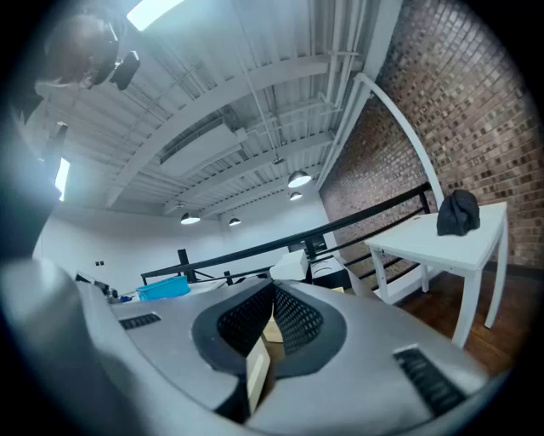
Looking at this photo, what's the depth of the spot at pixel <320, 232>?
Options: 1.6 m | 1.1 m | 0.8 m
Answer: 1.1 m
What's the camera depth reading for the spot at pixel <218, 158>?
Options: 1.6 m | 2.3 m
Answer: 2.3 m
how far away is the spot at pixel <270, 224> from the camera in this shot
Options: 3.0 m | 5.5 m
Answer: 5.5 m
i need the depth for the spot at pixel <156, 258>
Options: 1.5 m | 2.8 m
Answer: 2.8 m
